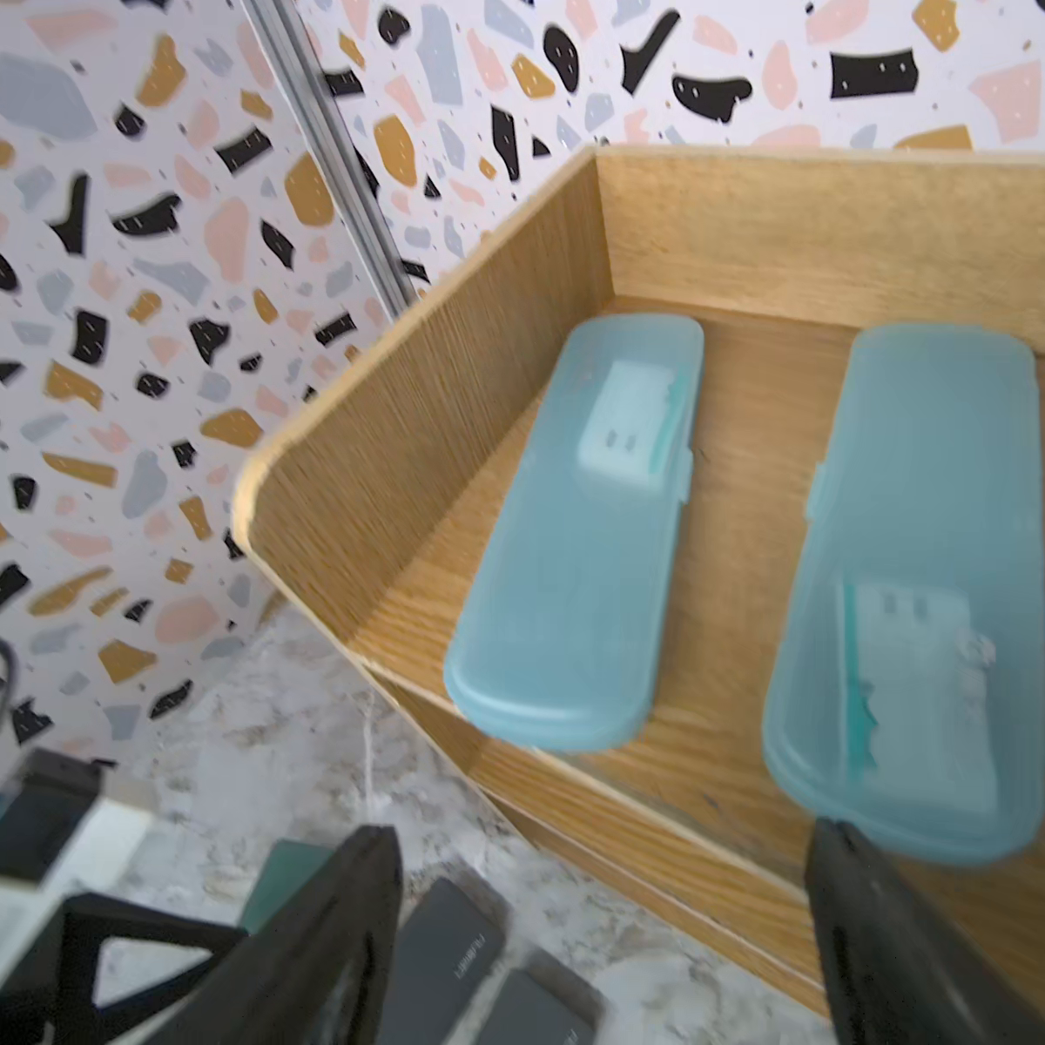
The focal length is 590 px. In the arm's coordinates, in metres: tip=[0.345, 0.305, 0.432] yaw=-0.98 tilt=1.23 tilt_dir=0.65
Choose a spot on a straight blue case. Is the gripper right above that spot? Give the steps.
Straight blue case: at (915, 580)
Spot straight below the gripper: (668, 962)
Error right in the image ≈ 0.092 m
Error up in the image ≈ 0.096 m
Image right, in the arm's axes = (cos(yaw), sin(yaw)) = (cos(-0.98), sin(-0.98)) = (0.557, -0.830)
Image up, in the arm's axes = (-sin(yaw), cos(yaw)) = (0.830, 0.557)
Move = error right × image right + error up × image up = 0.092 × (0.557, -0.830) + 0.096 × (0.830, 0.557) = (0.131, -0.023) m
New position = tip + move = (0.345, 0.305) + (0.131, -0.023) = (0.476, 0.282) m
Distance to move = √(0.131² + (-0.023)²) = 0.133 m
Lined up (within 0.02 m)? 0.133 ≥ 0.02, so no
